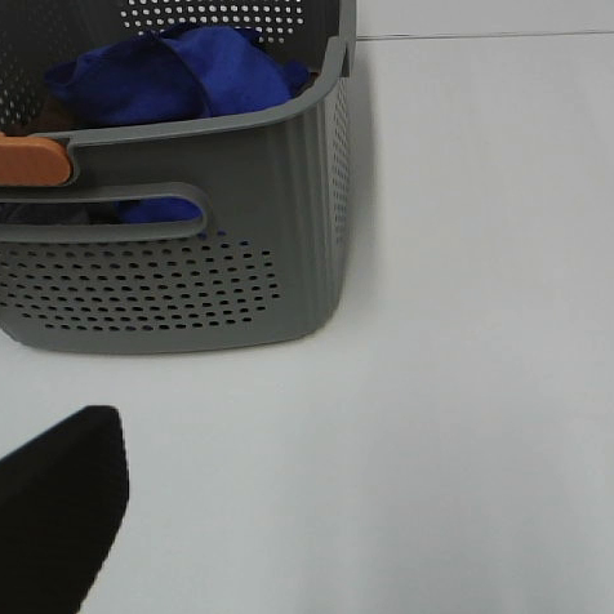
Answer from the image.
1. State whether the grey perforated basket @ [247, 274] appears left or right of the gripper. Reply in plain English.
Left, as far as I can tell.
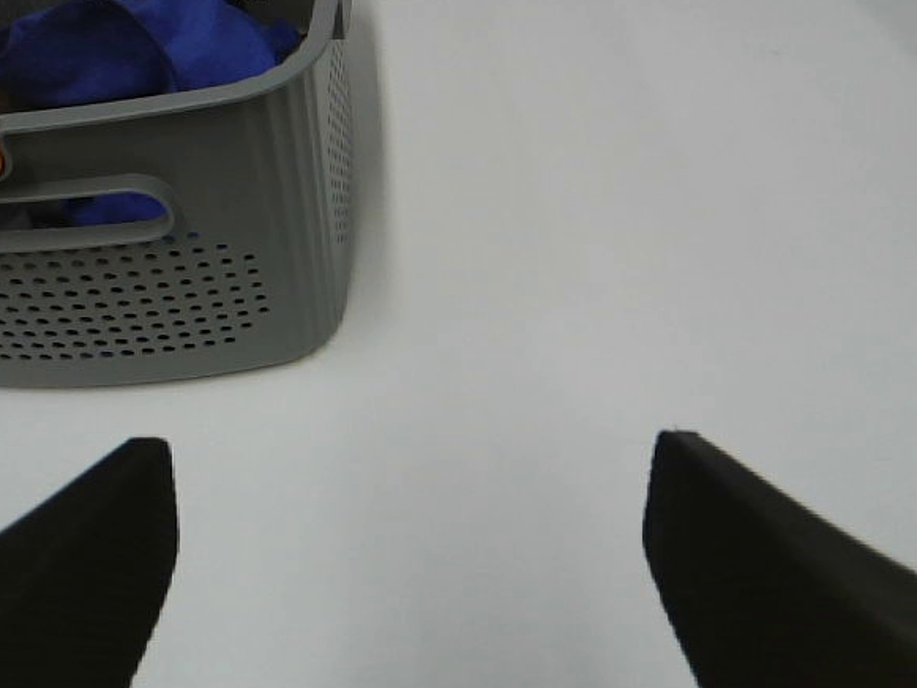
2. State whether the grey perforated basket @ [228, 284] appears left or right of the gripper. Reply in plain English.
Left, as far as I can tell.
